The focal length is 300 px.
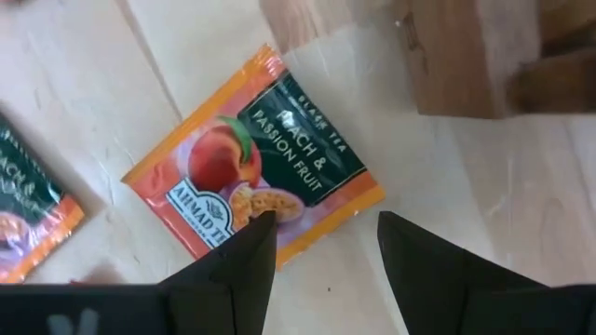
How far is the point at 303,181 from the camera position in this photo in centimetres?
10.7

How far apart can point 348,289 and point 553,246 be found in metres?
0.075

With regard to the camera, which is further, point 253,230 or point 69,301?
point 253,230

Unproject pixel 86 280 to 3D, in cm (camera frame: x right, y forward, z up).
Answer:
(-9.4, 13.2, -4.9)

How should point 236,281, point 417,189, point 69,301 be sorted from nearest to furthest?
point 69,301 < point 236,281 < point 417,189

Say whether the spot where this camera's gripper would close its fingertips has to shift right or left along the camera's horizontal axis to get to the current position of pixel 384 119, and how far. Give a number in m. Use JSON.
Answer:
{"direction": "right", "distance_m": 0.019}

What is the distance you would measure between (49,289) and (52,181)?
111 millimetres

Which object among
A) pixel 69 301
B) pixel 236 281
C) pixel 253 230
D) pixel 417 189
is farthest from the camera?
pixel 417 189

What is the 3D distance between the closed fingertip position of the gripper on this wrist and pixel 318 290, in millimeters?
32

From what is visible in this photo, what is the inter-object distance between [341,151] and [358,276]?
0.051m

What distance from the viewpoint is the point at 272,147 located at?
4.17 inches

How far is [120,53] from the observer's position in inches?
4.36

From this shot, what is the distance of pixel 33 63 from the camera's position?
115mm

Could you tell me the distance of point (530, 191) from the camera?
10.4 cm

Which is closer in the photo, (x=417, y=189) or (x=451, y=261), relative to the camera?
(x=451, y=261)

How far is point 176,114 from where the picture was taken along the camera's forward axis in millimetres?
113

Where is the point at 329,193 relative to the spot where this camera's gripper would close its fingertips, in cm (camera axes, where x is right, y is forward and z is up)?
(0.0, -0.2, 1.0)

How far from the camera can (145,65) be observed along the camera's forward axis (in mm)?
111

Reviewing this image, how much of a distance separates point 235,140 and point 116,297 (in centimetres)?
7.6

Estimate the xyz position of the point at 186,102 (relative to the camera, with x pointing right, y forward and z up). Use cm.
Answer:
(-4.2, 11.2, 2.5)

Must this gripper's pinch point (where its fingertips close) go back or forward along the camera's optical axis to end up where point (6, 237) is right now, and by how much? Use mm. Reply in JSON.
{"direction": "forward", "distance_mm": 18}

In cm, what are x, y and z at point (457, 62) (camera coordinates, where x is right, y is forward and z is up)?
(3.4, 6.4, 2.3)

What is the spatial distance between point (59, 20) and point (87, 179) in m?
0.061

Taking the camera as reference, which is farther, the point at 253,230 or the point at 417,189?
the point at 417,189

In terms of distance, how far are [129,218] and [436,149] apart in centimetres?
12.2

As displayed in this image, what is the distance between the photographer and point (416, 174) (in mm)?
107

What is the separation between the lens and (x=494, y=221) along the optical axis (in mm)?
108
